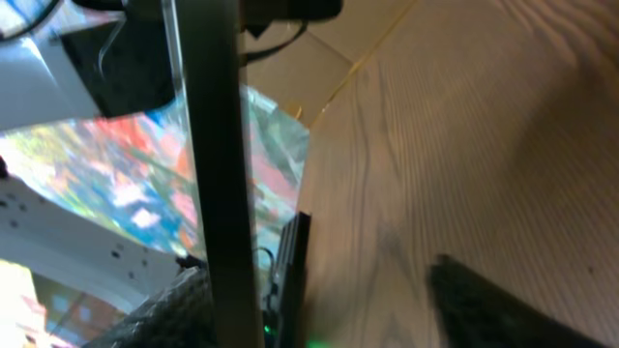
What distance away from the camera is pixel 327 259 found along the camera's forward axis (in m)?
0.420

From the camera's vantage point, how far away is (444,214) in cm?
27.7

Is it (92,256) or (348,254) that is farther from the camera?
(348,254)

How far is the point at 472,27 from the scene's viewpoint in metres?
0.385

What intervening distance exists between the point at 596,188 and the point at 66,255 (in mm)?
422

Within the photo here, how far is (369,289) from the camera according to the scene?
0.316 m

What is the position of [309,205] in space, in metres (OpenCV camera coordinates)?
(0.006, 0.059, 0.565)

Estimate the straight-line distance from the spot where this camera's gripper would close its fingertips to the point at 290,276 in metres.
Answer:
0.366

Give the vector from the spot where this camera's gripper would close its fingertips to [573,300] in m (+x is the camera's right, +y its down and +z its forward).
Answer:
(0.144, 0.034, 0.073)

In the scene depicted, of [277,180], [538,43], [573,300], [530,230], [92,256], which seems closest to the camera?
[573,300]

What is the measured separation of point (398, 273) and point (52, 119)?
29.7 centimetres

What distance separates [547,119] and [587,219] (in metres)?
0.088

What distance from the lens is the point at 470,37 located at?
378 millimetres

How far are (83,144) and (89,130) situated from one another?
80mm

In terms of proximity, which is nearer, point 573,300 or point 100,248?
point 573,300

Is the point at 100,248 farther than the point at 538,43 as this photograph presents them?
Yes

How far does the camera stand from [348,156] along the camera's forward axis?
1.726 ft

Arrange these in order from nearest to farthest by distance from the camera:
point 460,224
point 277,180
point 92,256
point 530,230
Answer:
1. point 530,230
2. point 460,224
3. point 92,256
4. point 277,180

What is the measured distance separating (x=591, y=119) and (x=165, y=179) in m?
1.104

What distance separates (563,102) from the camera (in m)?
0.229

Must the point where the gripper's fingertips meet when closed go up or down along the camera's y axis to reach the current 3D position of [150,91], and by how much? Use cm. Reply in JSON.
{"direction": "up", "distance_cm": 8.4}

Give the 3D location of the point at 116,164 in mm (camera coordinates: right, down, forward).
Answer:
(-648, -26, 1063)

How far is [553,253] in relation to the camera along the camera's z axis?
186mm

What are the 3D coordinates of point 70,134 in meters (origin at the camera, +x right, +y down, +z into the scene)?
(-0.761, -0.121, 1.001)

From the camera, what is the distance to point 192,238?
1270 millimetres

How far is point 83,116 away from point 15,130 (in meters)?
0.057

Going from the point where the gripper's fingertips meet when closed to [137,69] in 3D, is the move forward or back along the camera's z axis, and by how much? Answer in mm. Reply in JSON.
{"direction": "forward", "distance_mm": 87}
